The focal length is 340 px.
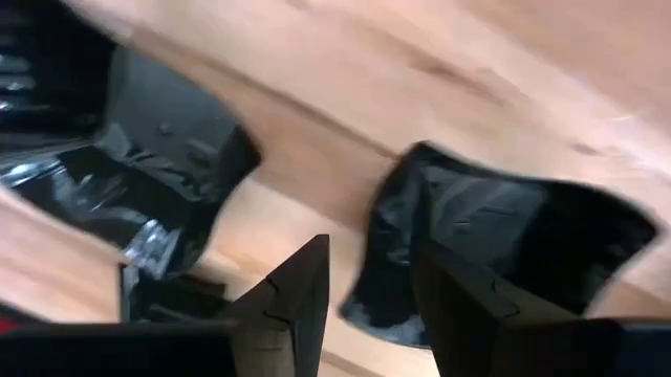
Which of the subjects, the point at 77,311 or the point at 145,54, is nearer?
the point at 145,54

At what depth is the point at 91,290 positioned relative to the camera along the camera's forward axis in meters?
0.22

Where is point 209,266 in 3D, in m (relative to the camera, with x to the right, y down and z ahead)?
(-0.076, 0.045, 0.194)

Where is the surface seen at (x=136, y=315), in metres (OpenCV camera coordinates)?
(-0.117, 0.073, 0.192)

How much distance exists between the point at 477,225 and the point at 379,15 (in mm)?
85

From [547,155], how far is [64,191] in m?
0.20

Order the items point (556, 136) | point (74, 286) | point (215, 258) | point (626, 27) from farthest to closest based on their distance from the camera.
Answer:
point (74, 286) → point (215, 258) → point (556, 136) → point (626, 27)

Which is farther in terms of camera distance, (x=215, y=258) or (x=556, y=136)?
(x=215, y=258)

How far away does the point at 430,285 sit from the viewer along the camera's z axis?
0.09 meters

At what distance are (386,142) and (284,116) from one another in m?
0.04

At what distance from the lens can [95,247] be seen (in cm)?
20.0

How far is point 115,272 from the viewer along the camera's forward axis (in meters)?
0.21

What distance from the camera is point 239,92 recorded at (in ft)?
0.46

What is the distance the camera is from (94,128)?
0.467 feet

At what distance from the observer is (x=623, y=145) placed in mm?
130

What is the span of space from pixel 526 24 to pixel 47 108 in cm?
18.1

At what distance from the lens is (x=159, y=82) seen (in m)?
0.14
